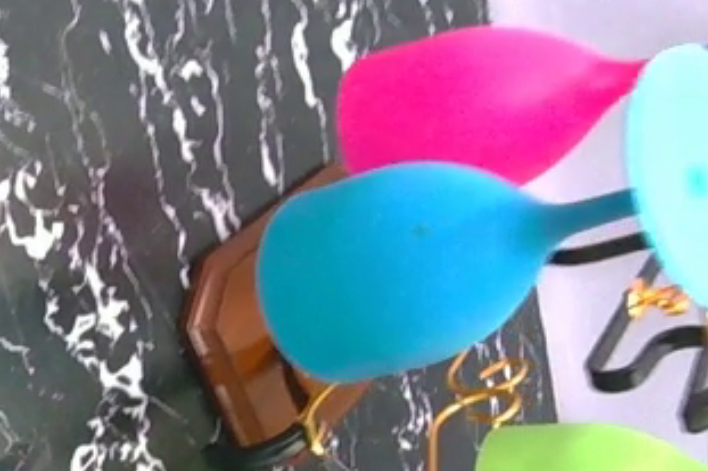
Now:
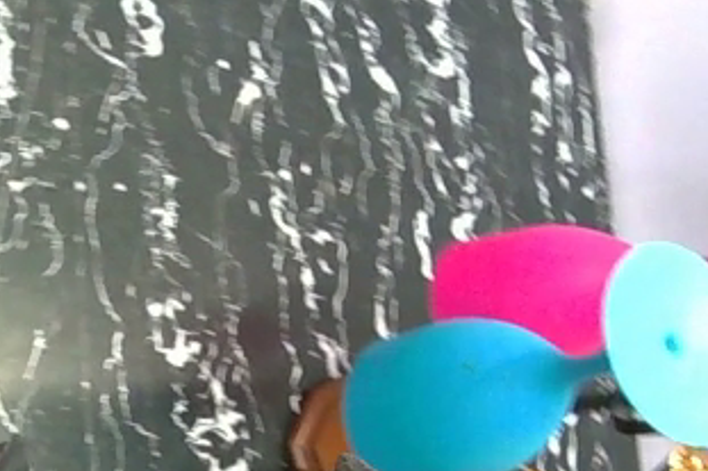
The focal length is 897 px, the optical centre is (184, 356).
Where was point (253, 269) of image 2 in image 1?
[114, 121]
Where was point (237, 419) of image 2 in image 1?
[121, 309]
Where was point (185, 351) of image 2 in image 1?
[47, 237]
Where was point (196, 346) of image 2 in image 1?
[59, 229]
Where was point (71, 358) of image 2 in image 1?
out of view
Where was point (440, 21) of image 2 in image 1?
out of view
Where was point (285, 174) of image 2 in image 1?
out of view
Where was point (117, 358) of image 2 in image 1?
out of view
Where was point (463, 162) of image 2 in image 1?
out of view
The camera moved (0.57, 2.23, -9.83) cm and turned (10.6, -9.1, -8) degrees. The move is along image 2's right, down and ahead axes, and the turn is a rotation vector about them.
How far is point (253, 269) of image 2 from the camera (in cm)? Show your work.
In image 1: (114, 121)
Lens distortion: small
Corrected for the turn = (114, 121) rotated by (-10.6, 9.1, 8) degrees = (278, 294)
Disparity in x = 278 - 253 = 25 px
Pixels from centre = 278 - 184 = 94 px
Depth = (focal length * move right - pixels from centre * move ahead) / disparity = (897 * 0.57 - 94 * (-9.83)) / 25 = (511.29 - (-924.02)) / 25 = 1435.31 / 25 = 57.4 cm
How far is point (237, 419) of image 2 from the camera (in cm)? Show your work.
In image 1: (121, 309)
Lens distortion: small
Corrected for the turn = (121, 309) rotated by (-10.6, 9.1, 8) degrees = (259, 477)
Disparity in y = 477 - 419 = 58 px
Pixels from centre = 477 - 356 = 121 px
Depth = (focal length * move down - pixels from centre * move ahead) / disparity = (897 * 2.23 - 121 * (-9.83)) / 58 = (2000.31 - (-1189.43)) / 58 = 3189.74 / 58 = 55.0 cm
